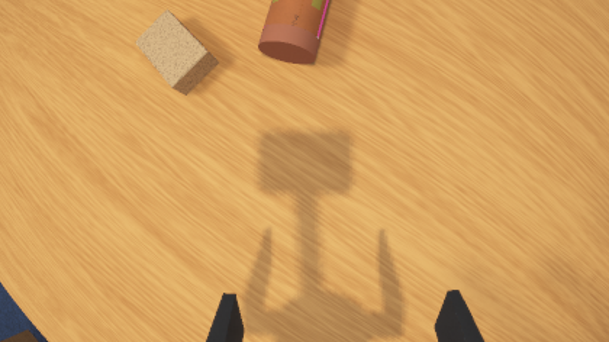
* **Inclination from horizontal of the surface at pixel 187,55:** 1°
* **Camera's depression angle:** 82°
